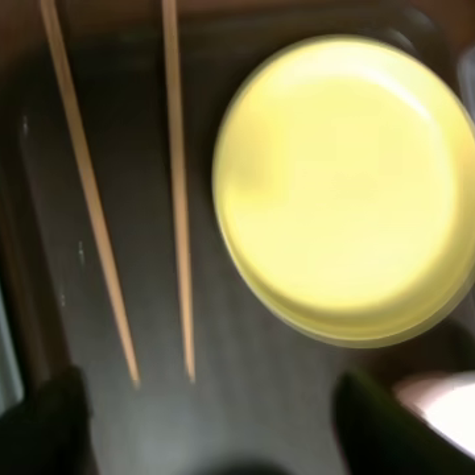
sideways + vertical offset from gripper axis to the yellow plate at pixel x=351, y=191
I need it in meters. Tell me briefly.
It's 0.091 m to the right and 0.024 m down.
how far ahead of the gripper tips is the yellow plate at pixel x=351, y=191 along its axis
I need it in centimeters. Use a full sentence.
In the gripper's forward direction, the gap from the tips to the yellow plate at pixel x=351, y=191 measures 19.5 cm.
